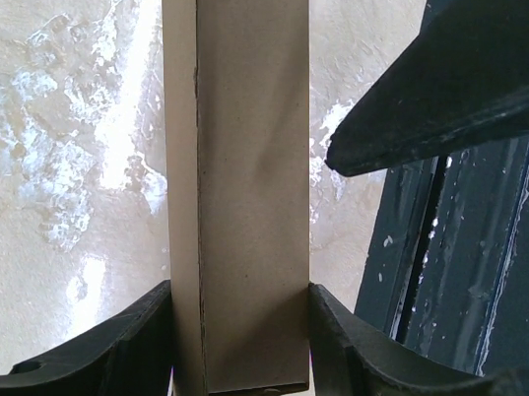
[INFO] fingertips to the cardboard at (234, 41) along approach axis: 0.049 metres
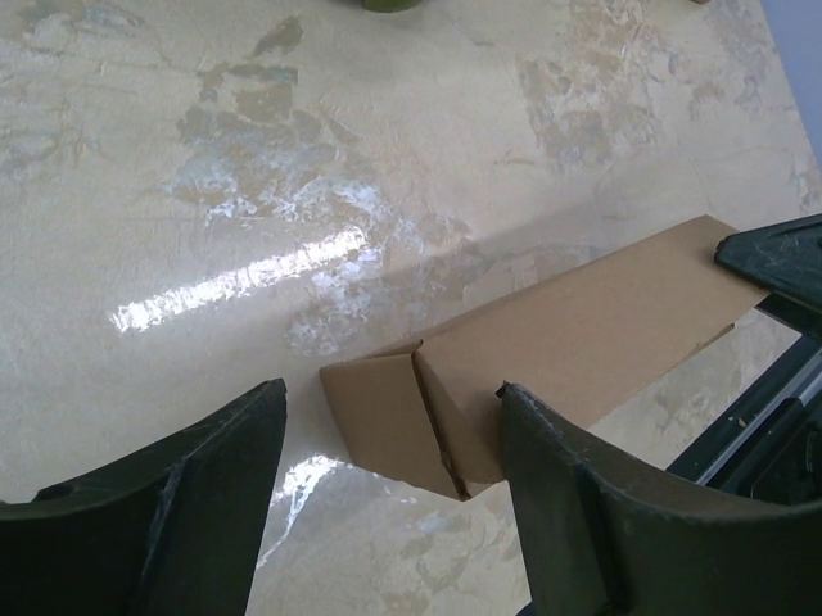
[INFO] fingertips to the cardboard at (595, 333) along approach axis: 0.029 metres
